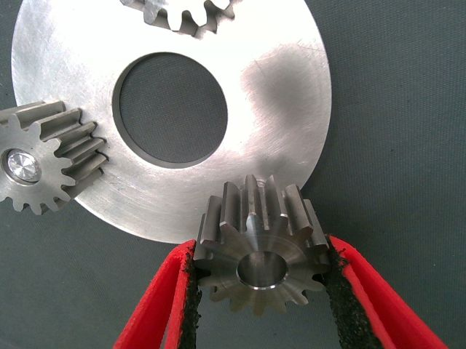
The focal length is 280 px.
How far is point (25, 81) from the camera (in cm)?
11.5
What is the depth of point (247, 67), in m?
0.111
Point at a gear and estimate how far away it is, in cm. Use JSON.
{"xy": [51, 159], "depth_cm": 10.1}
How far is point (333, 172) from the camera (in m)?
0.134
